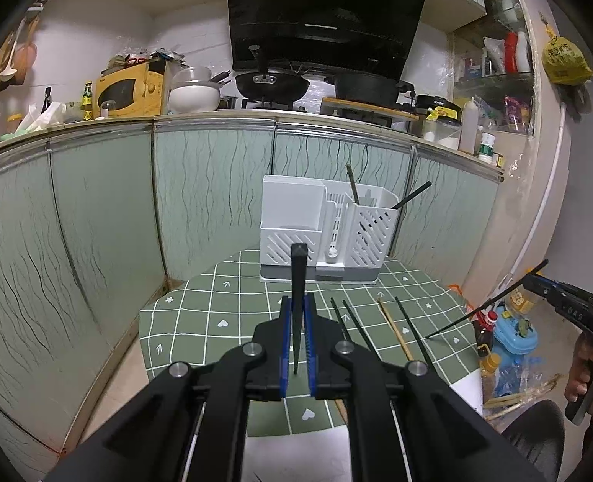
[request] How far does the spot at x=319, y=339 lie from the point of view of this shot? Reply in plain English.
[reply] 3.3 inches, roughly.
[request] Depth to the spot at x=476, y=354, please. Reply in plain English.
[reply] 11.4 inches from the camera.
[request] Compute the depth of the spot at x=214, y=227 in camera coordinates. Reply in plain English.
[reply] Looks like 32.4 inches.
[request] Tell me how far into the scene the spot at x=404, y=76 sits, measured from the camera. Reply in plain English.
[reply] 39.1 inches, roughly.
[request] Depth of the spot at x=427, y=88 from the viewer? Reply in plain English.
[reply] Roughly 39.3 inches from the viewpoint.
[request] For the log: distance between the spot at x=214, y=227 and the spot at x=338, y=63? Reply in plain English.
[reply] About 40.2 inches apart.
